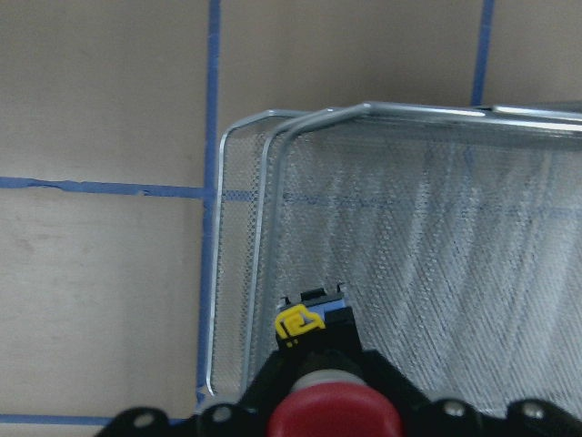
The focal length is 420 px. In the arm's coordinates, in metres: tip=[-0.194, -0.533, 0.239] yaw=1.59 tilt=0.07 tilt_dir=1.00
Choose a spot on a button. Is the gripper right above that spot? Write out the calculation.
Button: pixel (332, 412)
Where the gripper would land: (323, 370)
Error right in the image ≈ -0.003 m
Error up in the image ≈ 0.008 m, after correcting for the viewing angle (in raw pixels, the point is below the landing spot)
Image right, in the arm's axes = (cos(yaw), sin(yaw)) = (cos(1.59), sin(1.59)) = (-0.019, 1.000)
Image up, in the arm's axes = (-sin(yaw), cos(yaw)) = (-1.000, -0.019)
Move = error right × image right + error up × image up = -0.003 × (-0.019, 1.000) + 0.008 × (-1.000, -0.019) = (-0.008, -0.003) m
Target = tip + move = (-0.194, -0.533) + (-0.008, -0.003) = (-0.202, -0.536) m
Distance to move = √((-0.008)² + (-0.003)²) = 0.009 m
Lined up (within 0.02 m)? 0.009 < 0.02, so yes
